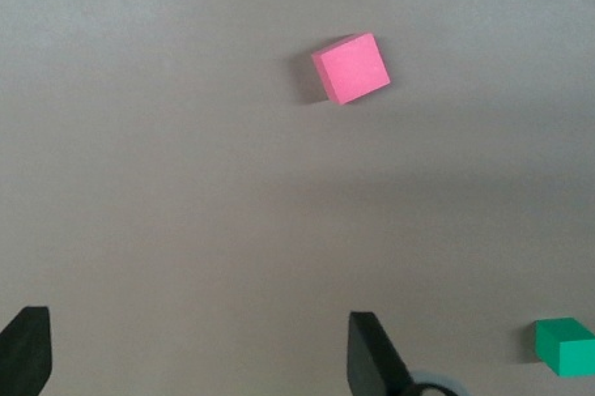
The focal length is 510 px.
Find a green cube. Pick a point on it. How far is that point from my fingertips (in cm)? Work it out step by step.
Where the fingertips would meet: at (199, 339), depth ≈ 16.4 cm
Green cube: at (568, 346), depth ≈ 61.8 cm
Ahead = object depth − fingertip depth = 61.8 − 16.4 = 45.4 cm
Right of the fingertips ≈ 42.4 cm
Down from the fingertips ≈ 18.3 cm
Straight-line distance = √(ahead² + right² + down²) = √(45.4² + 42.4² + 18.3²) = 64.8 cm
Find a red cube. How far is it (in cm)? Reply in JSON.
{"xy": [352, 68], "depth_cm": 54.4}
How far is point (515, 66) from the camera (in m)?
0.601
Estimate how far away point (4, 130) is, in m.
0.617
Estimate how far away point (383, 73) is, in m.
0.545
